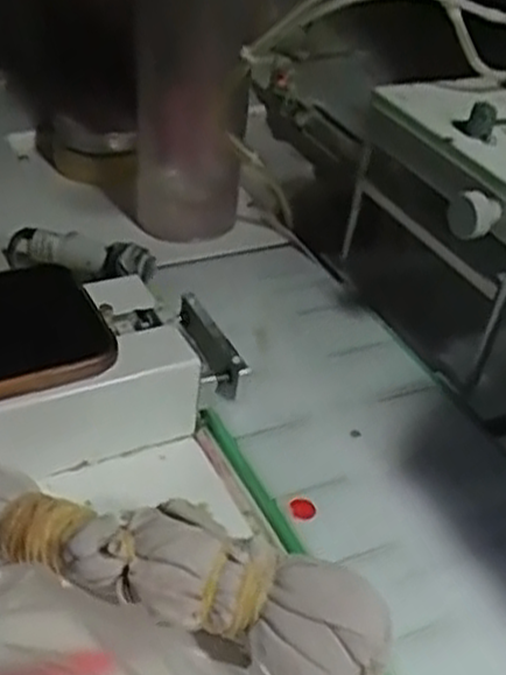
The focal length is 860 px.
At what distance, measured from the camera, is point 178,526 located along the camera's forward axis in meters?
0.303

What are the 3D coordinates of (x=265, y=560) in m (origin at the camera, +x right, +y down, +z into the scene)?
(0.004, 0.077, 0.296)

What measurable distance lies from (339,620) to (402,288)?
0.261 m

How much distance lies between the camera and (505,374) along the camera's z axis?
1.446 feet

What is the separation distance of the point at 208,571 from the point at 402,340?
0.208 m

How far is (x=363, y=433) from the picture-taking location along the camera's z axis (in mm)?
397

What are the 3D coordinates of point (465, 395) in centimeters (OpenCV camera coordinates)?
(10.4, 2.9, 42.9)

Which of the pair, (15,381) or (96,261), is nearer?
(15,381)

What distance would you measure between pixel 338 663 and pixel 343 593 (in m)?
0.022

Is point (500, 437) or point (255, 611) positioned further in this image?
point (500, 437)

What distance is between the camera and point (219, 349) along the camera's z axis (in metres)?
0.397

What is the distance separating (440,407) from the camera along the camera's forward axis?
422 millimetres

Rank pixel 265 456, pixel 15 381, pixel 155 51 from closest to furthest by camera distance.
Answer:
pixel 15 381 → pixel 265 456 → pixel 155 51

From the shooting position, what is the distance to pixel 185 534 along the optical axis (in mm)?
300

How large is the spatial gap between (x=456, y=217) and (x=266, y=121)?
32.6 cm

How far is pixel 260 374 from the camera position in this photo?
1.362 feet

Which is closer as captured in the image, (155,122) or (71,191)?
(155,122)

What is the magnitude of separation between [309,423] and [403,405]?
51mm

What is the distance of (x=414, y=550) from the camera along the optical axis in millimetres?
348

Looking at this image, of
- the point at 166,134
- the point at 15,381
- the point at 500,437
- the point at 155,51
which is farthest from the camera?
the point at 166,134

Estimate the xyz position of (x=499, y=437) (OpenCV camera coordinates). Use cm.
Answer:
(11.7, 4.8, 41.5)

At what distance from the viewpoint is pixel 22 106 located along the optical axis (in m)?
0.707

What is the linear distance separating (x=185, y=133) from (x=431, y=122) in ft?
0.611
